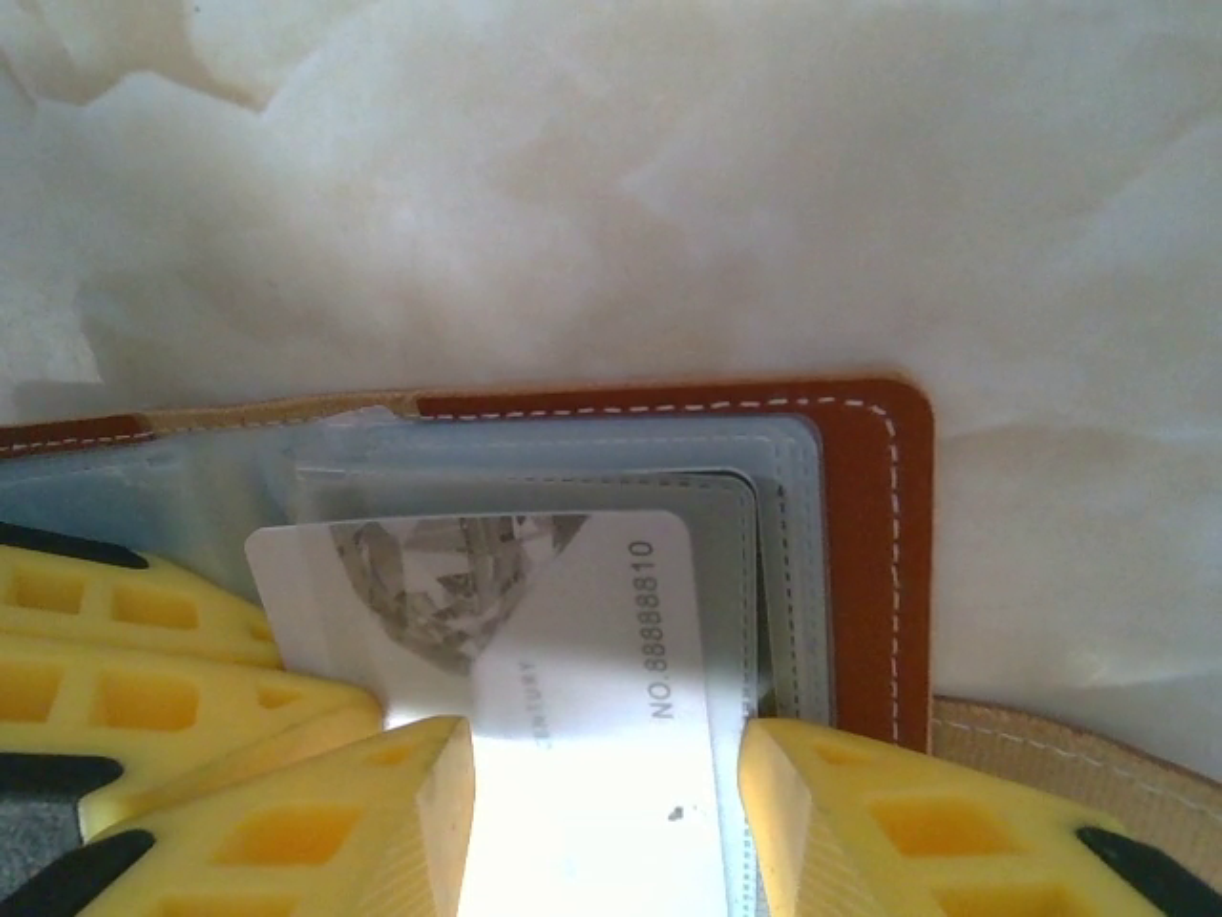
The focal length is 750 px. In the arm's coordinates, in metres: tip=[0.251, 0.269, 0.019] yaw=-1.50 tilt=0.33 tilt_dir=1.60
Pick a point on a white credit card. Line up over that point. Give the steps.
White credit card: pixel (554, 650)
Spot straight below the gripper: (621, 738)
Gap right in the picture ≈ -0.008 m
Gap up in the picture ≈ 0.013 m
Picture right, in the arm's axes = (cos(yaw), sin(yaw)) = (cos(-1.50), sin(-1.50)) = (0.071, -0.997)
Picture up, in the arm's axes = (-sin(yaw), cos(yaw)) = (0.997, 0.071)
Move = gap right * picture right + gap up * picture up = -0.008 * (0.071, -0.997) + 0.013 * (0.997, 0.071) = (0.012, 0.009) m
Target = tip + move = (0.251, 0.269) + (0.012, 0.009) = (0.263, 0.278) m
Distance to move = sqrt(0.012^2 + 0.009^2) = 0.015 m
Lined up to begin with (within 0.02 m)? 0.015 < 0.02, so yes
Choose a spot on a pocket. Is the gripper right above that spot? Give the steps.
Pocket: pixel (774, 574)
Spot straight below the gripper: (621, 738)
Gap right in the picture ≈ 0.016 m
Gap up in the picture ≈ 0.026 m
Picture right, in the arm's axes = (cos(yaw), sin(yaw)) = (cos(-1.50), sin(-1.50)) = (0.071, -0.997)
Picture up, in the arm's axes = (-sin(yaw), cos(yaw)) = (0.997, 0.071)
Move = gap right * picture right + gap up * picture up = 0.016 * (0.071, -0.997) + 0.026 * (0.997, 0.071) = (0.027, -0.014) m
Target = tip + move = (0.251, 0.269) + (0.027, -0.014) = (0.278, 0.255) m
Distance to move = sqrt(0.027^2 + (-0.014)^2) = 0.030 m
Lined up (within 0.02 m)? 0.030 >= 0.02, so no
